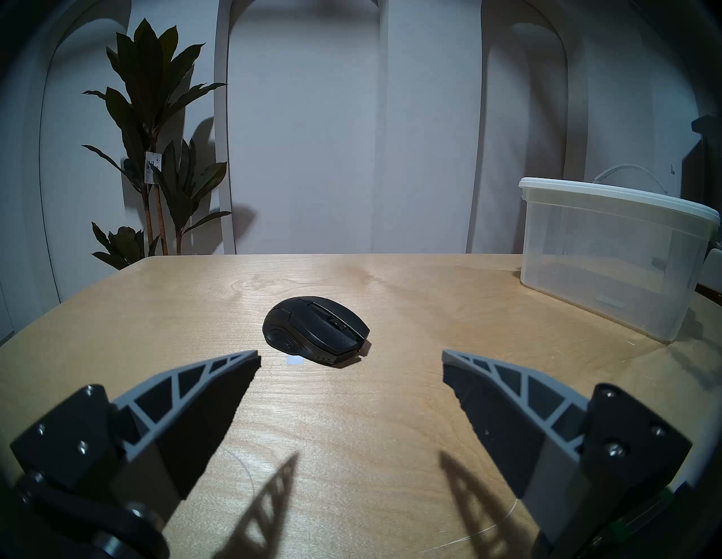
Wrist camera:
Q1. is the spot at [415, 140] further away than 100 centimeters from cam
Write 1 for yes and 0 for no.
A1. 1

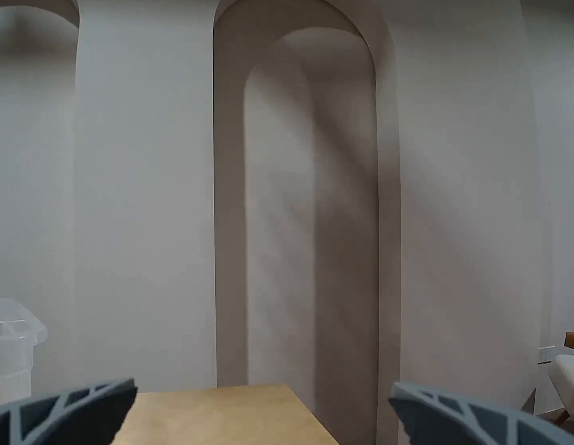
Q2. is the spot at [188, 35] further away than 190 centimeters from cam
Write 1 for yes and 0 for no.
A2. 0

